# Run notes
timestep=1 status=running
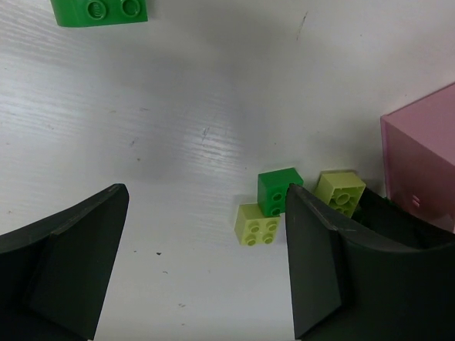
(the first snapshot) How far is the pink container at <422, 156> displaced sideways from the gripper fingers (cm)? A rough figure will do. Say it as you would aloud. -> Right: sixteen centimetres.
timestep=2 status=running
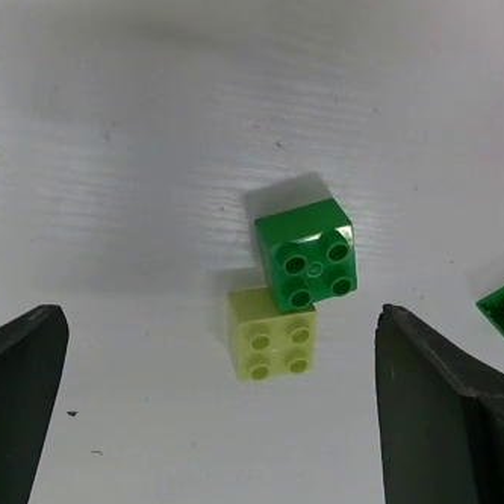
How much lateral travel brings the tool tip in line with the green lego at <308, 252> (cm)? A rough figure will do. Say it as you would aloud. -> Right: four centimetres.
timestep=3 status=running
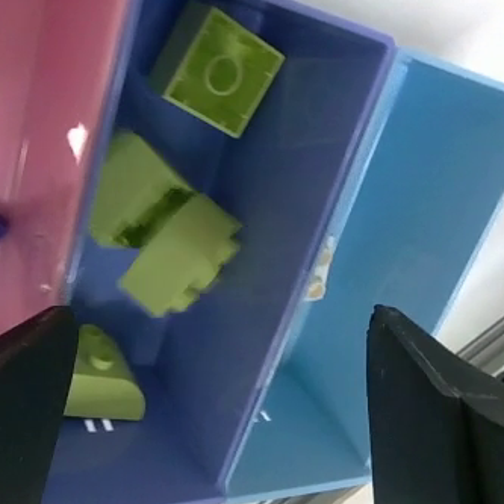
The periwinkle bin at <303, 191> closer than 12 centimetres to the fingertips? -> Yes.
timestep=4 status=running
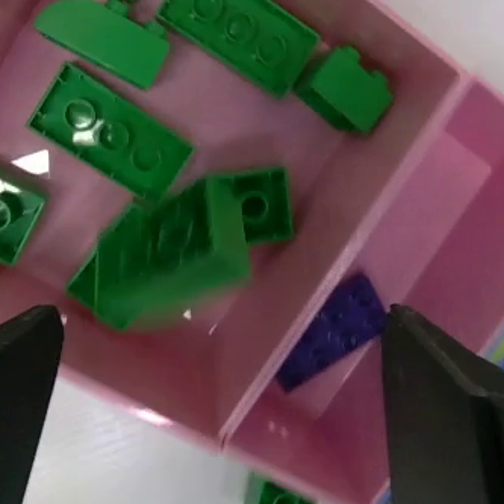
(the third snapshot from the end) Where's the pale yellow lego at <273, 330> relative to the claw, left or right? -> Right.
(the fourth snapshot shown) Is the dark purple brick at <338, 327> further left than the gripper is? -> No.
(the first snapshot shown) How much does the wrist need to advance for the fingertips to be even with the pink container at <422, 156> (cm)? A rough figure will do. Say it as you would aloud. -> Six centimetres.
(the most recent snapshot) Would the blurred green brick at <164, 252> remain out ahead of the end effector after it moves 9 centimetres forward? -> No.
